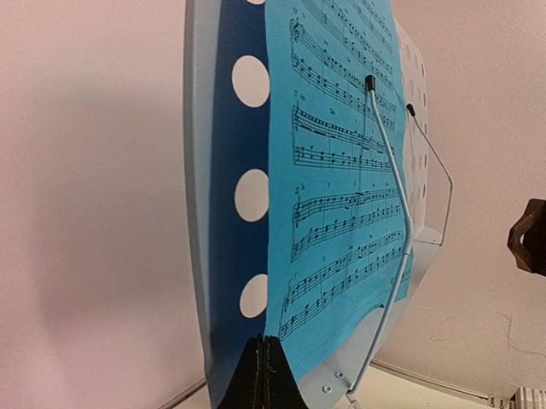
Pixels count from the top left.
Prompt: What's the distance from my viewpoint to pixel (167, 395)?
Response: around 50.5 cm

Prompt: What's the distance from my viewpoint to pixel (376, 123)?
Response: around 18.5 cm

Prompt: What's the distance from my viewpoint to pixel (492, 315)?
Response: around 47.9 cm

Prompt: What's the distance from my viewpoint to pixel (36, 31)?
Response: around 22.6 cm

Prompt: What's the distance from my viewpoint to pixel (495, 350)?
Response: around 47.3 cm

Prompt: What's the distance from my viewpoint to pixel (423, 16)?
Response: around 47.4 cm

